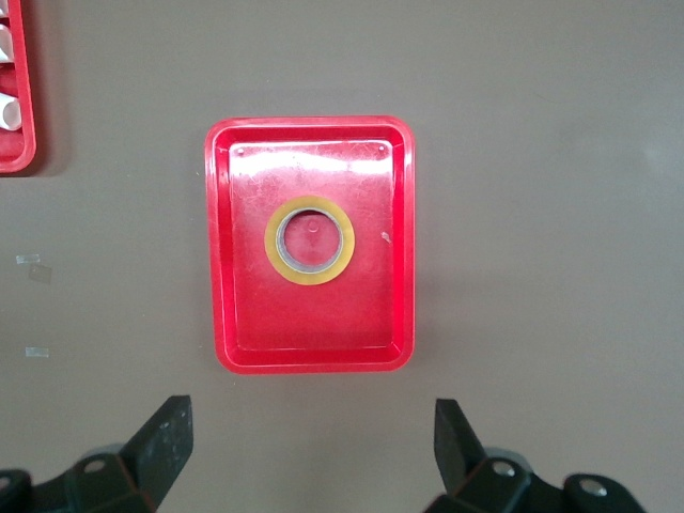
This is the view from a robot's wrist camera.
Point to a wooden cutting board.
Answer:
This image doesn't seem to have a wooden cutting board in it.
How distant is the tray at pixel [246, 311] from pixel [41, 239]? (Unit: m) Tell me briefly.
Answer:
It's about 0.294 m.
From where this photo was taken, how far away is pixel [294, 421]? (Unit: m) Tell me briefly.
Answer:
About 0.593 m from the camera.
